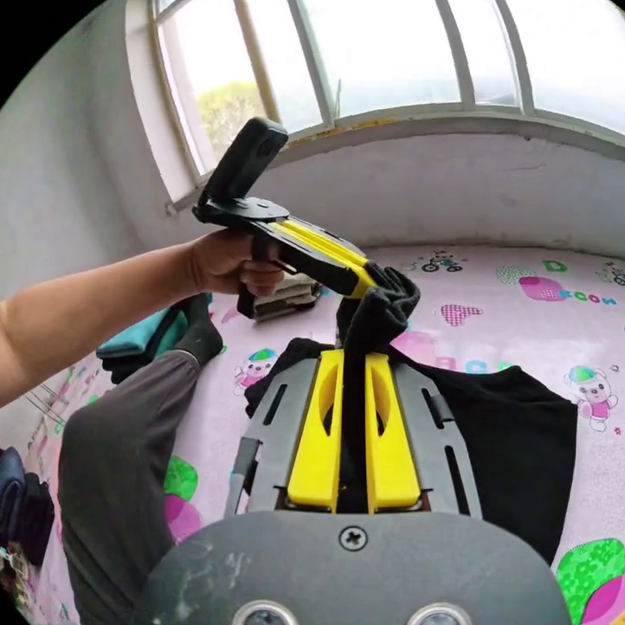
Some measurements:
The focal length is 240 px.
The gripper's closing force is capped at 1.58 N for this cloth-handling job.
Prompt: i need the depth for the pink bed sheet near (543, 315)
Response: 45.6 cm

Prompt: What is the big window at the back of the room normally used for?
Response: It lets daylight and fresh air into the room.

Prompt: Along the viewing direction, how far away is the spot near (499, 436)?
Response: 27.2 cm

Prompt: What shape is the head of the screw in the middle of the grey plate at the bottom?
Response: The screw head is round with a cross-shaped slot.

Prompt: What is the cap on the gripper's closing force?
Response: 1.58 N

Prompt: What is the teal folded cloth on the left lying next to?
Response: The person's foot

